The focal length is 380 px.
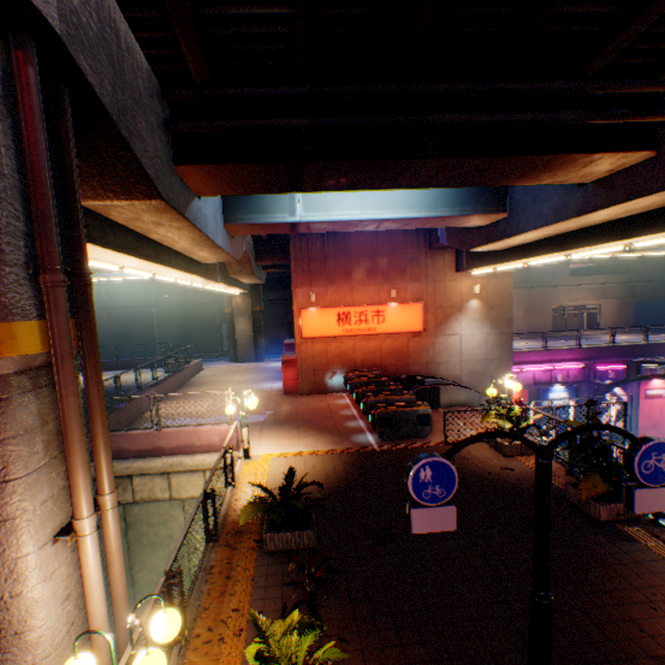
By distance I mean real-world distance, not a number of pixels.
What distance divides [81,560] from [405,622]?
470 centimetres

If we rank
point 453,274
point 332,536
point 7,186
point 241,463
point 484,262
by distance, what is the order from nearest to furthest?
point 7,186 → point 332,536 → point 241,463 → point 484,262 → point 453,274

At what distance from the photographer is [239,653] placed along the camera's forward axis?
527 cm

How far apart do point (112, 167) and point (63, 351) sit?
10.4ft

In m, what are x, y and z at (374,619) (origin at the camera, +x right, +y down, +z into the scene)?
(0.65, 4.49, 5.84)

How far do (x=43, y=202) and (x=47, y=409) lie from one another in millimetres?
2137

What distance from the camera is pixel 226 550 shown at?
7634 millimetres

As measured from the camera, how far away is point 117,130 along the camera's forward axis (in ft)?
16.2

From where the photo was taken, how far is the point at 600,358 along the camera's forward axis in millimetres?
27518

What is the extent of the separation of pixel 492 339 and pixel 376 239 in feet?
28.2

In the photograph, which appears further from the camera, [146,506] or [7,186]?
[146,506]

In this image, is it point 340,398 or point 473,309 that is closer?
point 340,398

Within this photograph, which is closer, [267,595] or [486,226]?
[267,595]

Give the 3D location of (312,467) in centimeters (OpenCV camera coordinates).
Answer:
(-64, 412, 1155)

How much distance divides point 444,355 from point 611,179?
13.4 meters

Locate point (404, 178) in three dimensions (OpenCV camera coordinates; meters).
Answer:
(1.62, -3.48, 8.99)

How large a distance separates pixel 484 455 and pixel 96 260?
11.9 metres

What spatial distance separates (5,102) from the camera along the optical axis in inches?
142

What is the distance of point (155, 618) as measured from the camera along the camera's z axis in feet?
11.6

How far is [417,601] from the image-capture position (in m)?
6.18

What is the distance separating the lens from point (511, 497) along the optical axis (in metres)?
9.42

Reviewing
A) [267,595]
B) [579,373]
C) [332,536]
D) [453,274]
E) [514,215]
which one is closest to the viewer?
[267,595]

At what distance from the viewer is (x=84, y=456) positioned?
4.00 metres
